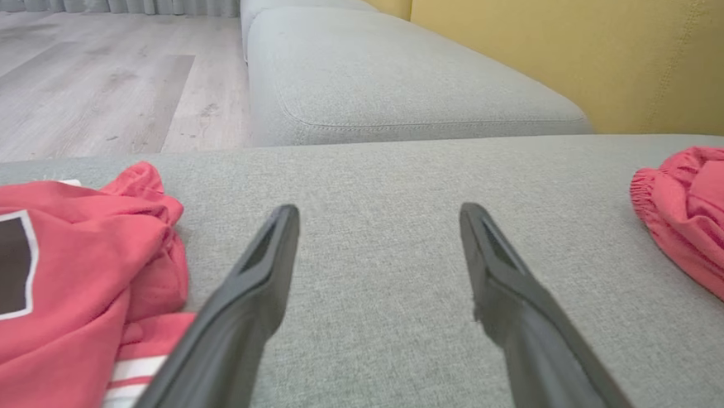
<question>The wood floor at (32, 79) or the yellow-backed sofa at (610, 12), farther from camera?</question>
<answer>the wood floor</answer>
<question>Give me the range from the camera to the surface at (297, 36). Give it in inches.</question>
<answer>approximately 36.5 inches</answer>
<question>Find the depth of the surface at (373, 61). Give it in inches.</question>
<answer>approximately 28.8 inches</answer>
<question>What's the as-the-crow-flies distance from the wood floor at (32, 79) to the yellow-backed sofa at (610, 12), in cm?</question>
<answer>approximately 202.5 centimeters</answer>
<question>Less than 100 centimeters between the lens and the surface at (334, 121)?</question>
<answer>yes</answer>
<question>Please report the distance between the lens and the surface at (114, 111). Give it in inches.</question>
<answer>approximately 55.1 inches</answer>
